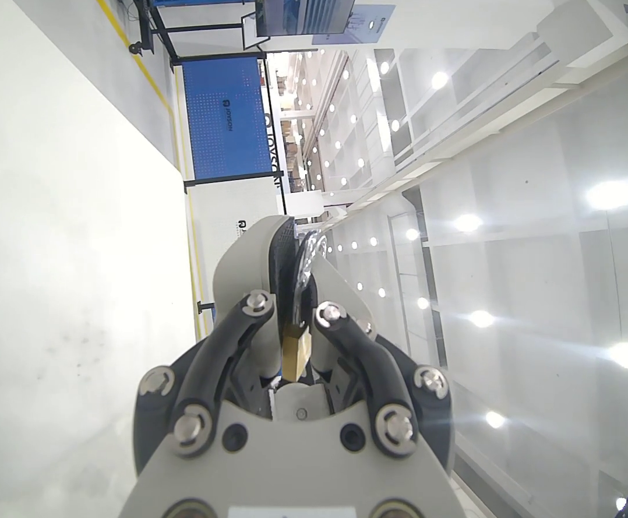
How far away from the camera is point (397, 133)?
6.129 m

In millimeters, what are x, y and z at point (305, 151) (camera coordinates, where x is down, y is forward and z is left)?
(-3038, 7697, 234)

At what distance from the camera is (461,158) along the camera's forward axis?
509.0cm

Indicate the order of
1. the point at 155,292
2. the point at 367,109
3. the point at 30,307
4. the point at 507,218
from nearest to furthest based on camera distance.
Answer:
1. the point at 30,307
2. the point at 155,292
3. the point at 507,218
4. the point at 367,109

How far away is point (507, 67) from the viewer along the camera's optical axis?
3.895m

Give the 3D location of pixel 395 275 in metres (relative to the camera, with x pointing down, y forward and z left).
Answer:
(0.422, 7.159, -2.052)

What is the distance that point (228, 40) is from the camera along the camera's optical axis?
120.33 inches

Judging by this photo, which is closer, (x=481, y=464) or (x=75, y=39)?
(x=75, y=39)

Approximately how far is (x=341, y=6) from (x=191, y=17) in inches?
60.77

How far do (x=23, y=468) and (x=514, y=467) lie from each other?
6.974 meters

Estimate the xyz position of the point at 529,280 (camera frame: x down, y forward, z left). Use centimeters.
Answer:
(33.9, 438.9, -336.3)

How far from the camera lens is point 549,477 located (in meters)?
4.356

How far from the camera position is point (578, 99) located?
11.321ft

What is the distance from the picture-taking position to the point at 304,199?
726.1 cm

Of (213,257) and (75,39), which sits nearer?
(75,39)

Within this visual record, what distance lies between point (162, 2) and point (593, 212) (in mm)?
5496

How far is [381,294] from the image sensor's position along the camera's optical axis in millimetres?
7731

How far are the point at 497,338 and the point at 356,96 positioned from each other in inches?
238.98

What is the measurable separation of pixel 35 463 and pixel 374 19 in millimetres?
4019

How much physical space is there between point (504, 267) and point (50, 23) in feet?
19.258

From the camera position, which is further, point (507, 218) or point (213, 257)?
point (507, 218)

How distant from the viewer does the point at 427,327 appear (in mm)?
6496

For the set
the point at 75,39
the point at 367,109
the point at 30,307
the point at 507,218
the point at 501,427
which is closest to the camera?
the point at 30,307
